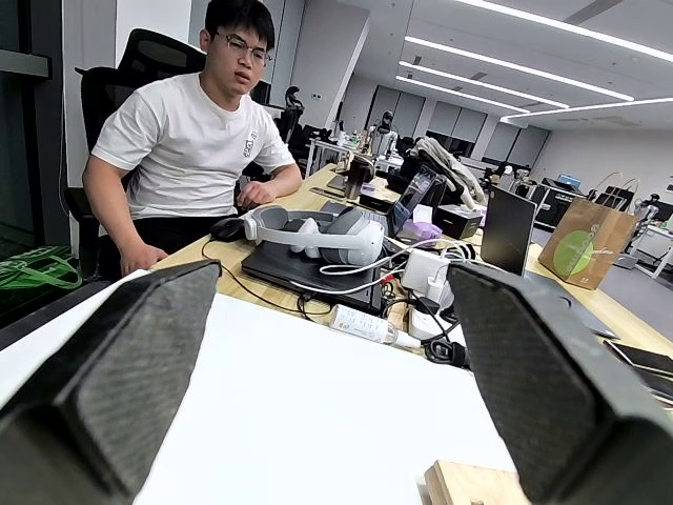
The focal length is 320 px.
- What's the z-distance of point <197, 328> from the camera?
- 8.3 cm
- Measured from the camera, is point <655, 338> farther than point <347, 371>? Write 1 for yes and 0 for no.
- 1
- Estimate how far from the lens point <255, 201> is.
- 99.7 cm
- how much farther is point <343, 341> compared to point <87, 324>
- 40.8 cm
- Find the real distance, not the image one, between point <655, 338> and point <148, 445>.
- 115.7 cm
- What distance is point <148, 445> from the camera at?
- 6.4 cm
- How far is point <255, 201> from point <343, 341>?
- 66.5 cm
